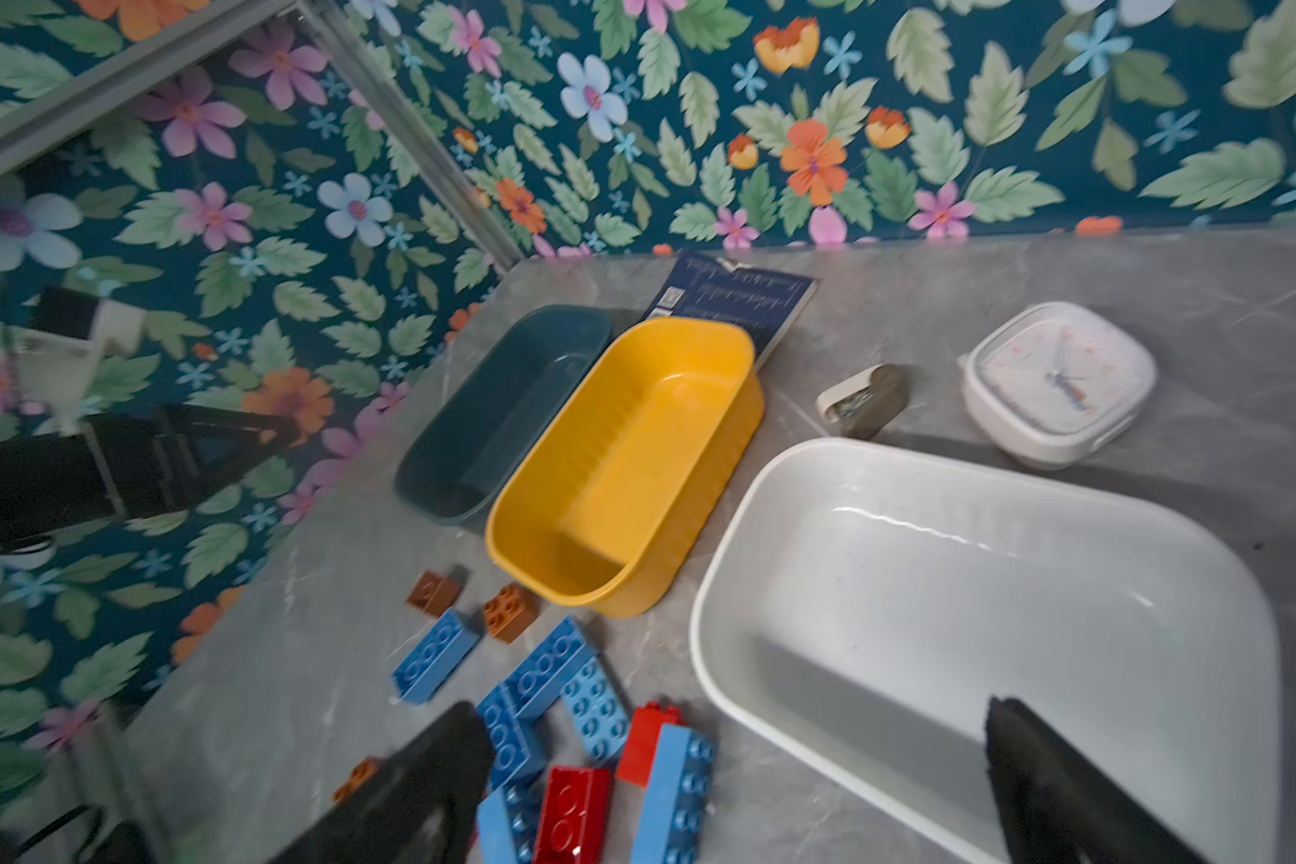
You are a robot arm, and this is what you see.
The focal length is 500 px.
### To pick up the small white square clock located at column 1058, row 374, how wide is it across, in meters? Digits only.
0.102

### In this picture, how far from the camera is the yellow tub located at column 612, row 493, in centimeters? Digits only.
46.3

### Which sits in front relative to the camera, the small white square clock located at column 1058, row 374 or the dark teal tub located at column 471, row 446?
small white square clock

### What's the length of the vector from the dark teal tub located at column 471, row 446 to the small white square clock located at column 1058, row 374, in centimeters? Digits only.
54.0

